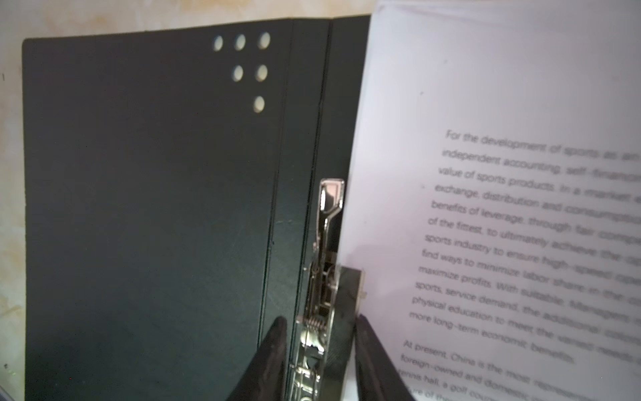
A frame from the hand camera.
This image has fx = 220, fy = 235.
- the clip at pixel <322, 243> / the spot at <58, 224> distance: 0.214 meters
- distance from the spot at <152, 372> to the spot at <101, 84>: 0.186 meters
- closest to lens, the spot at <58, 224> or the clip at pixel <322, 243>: The clip at pixel <322, 243>
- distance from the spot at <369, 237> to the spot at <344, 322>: 0.037 meters
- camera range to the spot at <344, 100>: 0.103 meters
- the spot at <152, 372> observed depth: 0.152 meters
